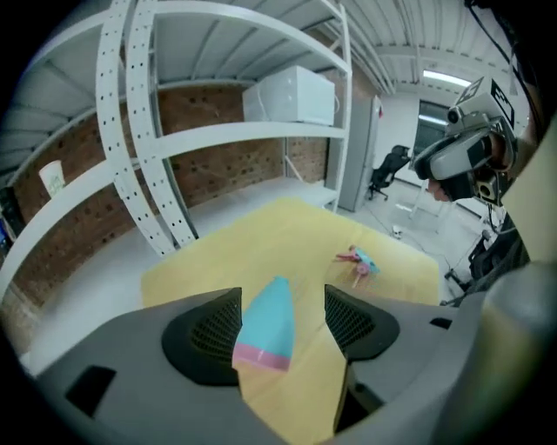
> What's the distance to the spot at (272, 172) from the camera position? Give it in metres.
1.246 metres
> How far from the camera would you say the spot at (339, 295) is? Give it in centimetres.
7.2 centimetres
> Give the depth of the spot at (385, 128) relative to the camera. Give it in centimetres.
268.0 centimetres
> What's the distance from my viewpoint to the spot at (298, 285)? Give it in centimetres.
24.4 centimetres
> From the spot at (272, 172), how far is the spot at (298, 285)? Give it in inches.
46.6 inches
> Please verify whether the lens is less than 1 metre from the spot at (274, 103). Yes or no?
Yes
